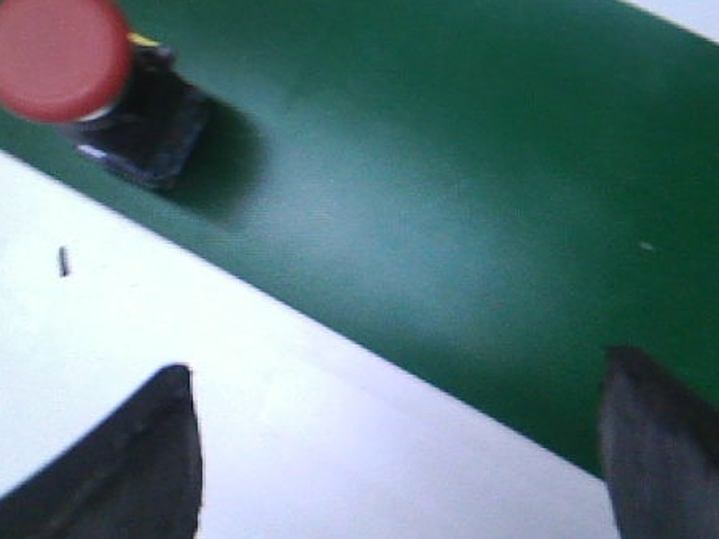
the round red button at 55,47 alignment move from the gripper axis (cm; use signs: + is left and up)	(+8, +4)
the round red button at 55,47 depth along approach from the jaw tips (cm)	8
